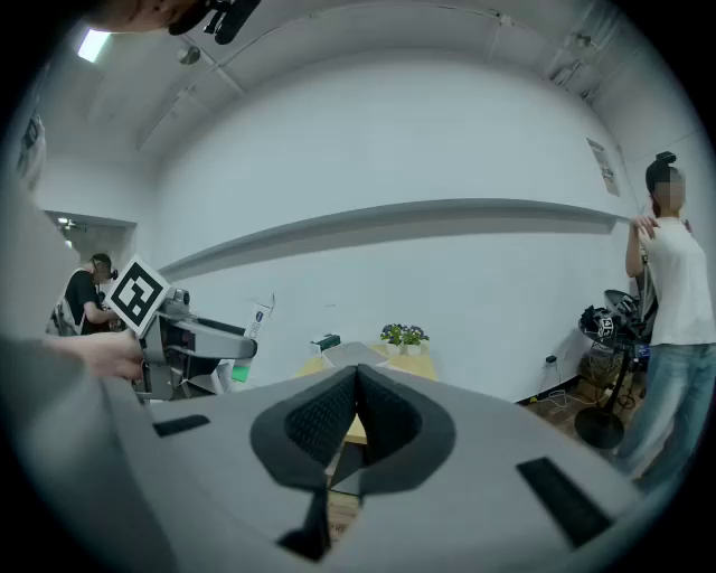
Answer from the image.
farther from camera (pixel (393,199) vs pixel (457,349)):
pixel (457,349)
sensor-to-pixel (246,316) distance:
44.1in
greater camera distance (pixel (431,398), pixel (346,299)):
pixel (346,299)
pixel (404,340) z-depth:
28.9in
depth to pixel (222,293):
45.5in
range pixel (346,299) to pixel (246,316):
31.2in
